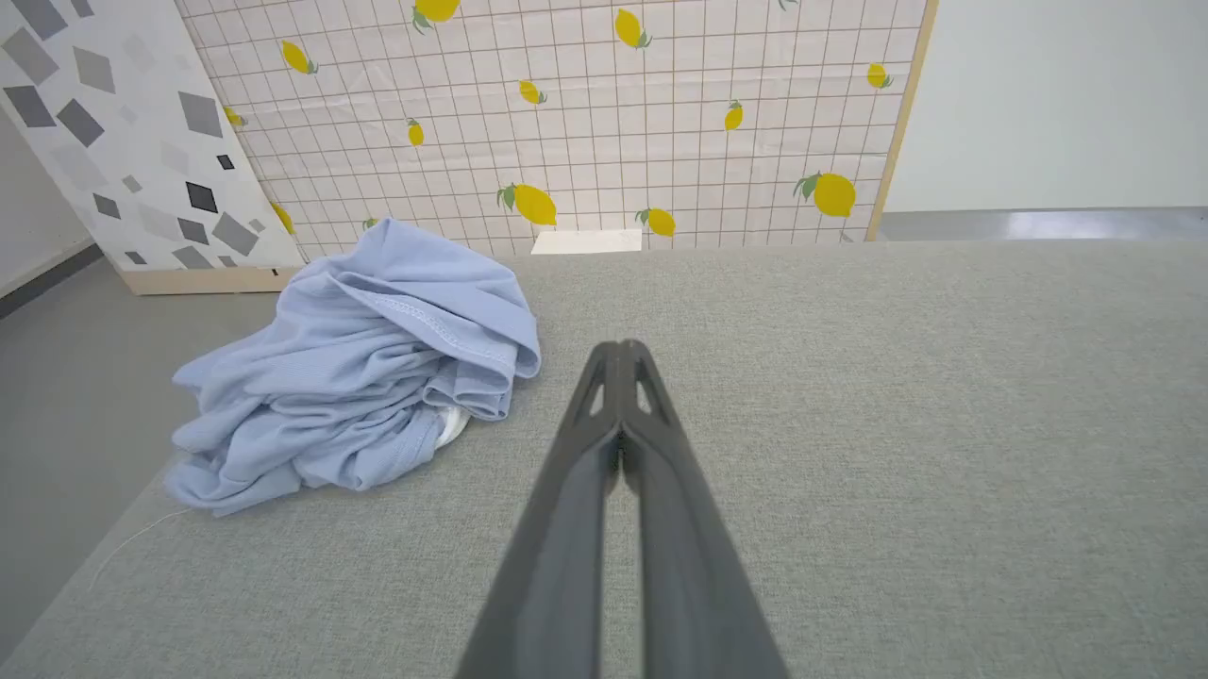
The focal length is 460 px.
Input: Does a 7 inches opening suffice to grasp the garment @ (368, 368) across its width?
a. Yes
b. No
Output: a
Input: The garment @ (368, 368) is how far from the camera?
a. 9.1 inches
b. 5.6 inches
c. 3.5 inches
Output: a
